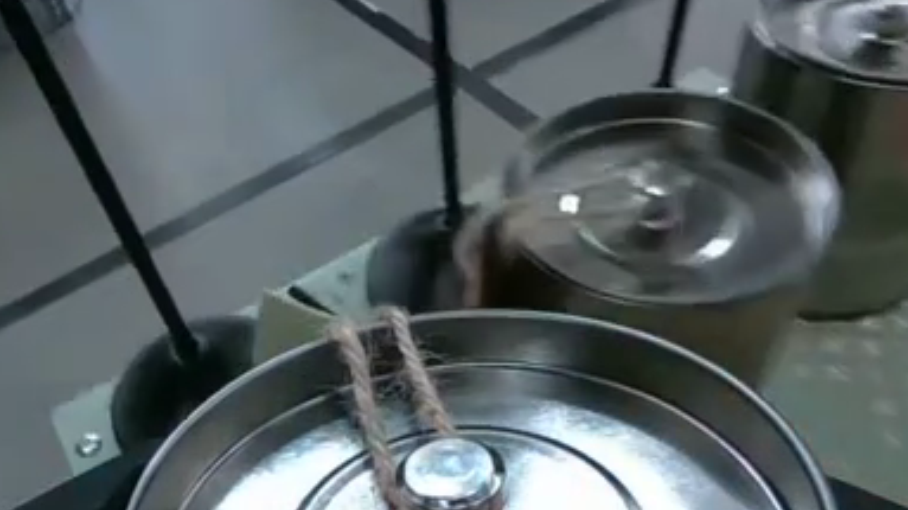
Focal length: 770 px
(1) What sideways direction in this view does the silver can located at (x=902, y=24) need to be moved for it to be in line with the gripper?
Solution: left
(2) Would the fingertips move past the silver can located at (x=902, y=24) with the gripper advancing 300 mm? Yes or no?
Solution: Yes.
